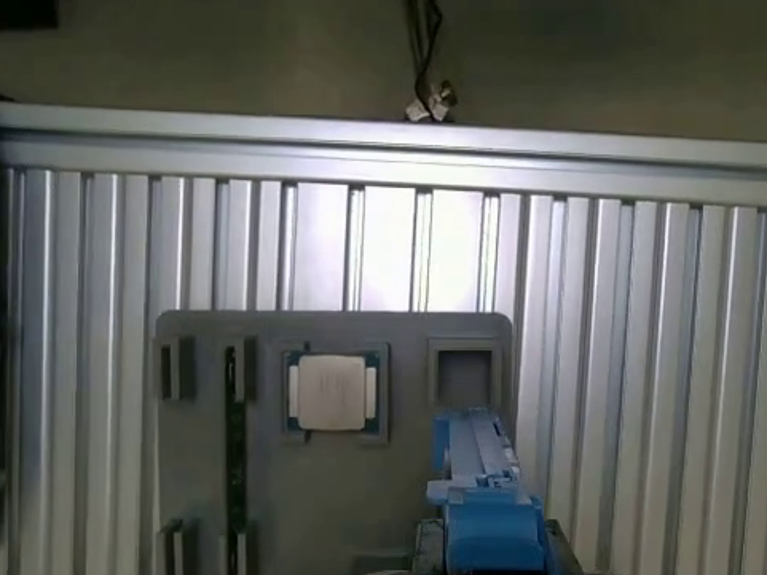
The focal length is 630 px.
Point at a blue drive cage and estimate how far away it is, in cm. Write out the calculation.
Location: (499, 563)
Edges: (447, 567), (551, 552)
Size in pixels = √((551 - 447)² + (567 - 552)²) = 105 px
Actual size ≈ 2.0 cm
Distance from the camera = focal length · actual size / size in pixels = 630 · 2.0 / 105 = 12.0 cm
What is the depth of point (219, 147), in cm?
36.1
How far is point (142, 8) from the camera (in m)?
1.154
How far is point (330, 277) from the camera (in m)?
0.364
